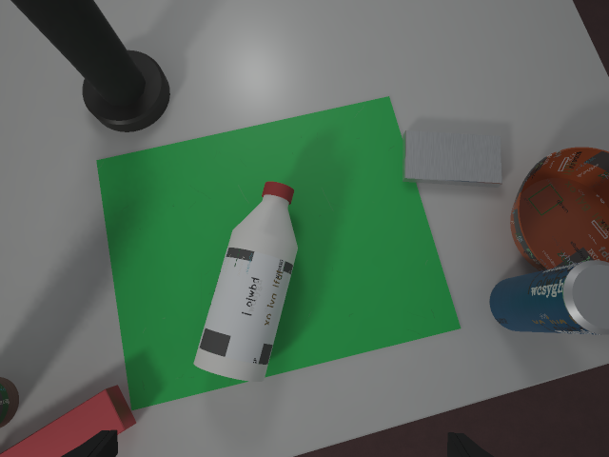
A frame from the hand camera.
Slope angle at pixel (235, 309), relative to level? 8 deg
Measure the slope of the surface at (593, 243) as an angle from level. 0 deg
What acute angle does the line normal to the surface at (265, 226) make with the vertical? 29 deg
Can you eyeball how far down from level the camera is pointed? 78 deg
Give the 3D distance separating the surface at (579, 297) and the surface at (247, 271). 254 millimeters
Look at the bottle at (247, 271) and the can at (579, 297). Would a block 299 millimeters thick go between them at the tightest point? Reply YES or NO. NO
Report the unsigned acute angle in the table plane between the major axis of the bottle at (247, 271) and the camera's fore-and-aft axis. 14 deg
